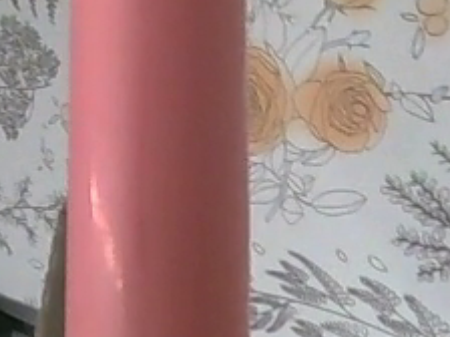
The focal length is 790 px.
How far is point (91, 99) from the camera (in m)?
0.060
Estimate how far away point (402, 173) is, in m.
0.241
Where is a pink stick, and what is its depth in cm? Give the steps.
Location: (157, 287)
Edge pixels: (71, 206), (246, 206)
Size in pixels = 246 - 71 = 175 px
Physical size ≈ 1.3 cm
Distance from the camera = focal length × physical size / size in pixels = 790 × 1.3 / 175 = 5.9 cm
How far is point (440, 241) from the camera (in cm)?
23.6
